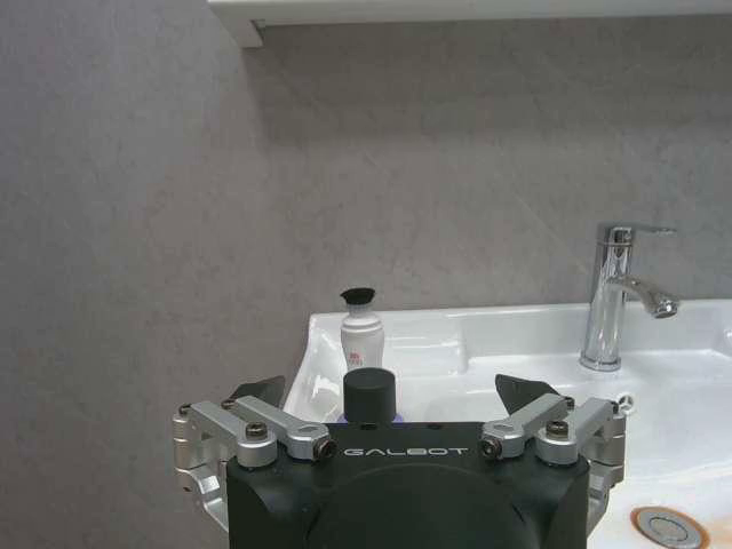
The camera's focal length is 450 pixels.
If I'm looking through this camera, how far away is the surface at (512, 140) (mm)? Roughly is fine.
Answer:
608 mm
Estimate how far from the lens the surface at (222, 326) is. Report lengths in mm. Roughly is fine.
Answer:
652 mm
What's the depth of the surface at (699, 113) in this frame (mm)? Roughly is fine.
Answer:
607 mm
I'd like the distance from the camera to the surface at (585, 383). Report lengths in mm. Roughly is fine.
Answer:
555 mm
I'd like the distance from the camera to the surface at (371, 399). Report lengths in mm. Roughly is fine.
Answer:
271 mm
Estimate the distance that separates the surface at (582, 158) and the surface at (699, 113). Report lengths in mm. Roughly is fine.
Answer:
167 mm
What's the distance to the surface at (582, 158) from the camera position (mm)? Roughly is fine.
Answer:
614 mm
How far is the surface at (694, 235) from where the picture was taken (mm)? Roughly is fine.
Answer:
639 mm
